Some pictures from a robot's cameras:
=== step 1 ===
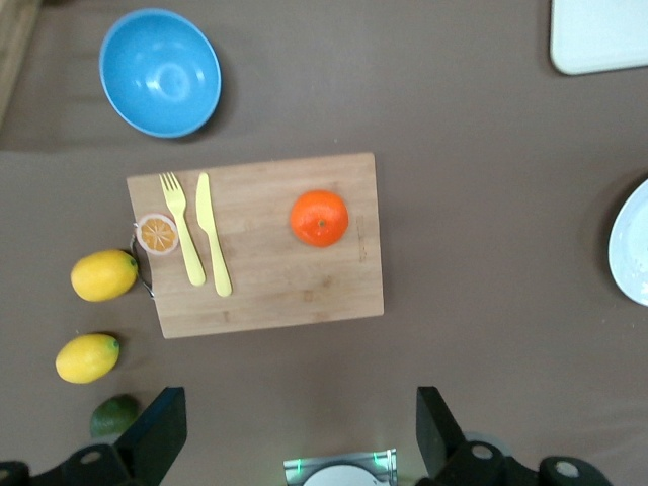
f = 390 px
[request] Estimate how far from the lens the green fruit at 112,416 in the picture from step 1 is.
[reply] Somewhere near 57.3 cm.
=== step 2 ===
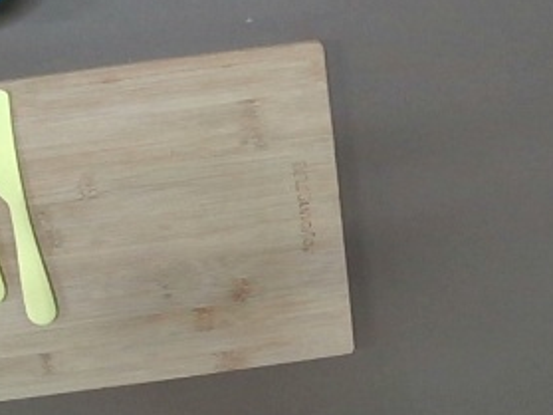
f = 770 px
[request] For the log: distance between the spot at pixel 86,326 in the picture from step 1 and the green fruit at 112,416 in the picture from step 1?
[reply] Roughly 13.8 cm.
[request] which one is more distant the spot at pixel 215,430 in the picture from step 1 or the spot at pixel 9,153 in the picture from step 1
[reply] I'd go with the spot at pixel 215,430 in the picture from step 1.
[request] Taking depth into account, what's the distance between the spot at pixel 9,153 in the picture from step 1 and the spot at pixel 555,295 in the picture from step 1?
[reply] ~80.3 cm
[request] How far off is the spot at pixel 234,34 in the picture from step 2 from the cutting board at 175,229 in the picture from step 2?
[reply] That's roughly 14.6 cm.
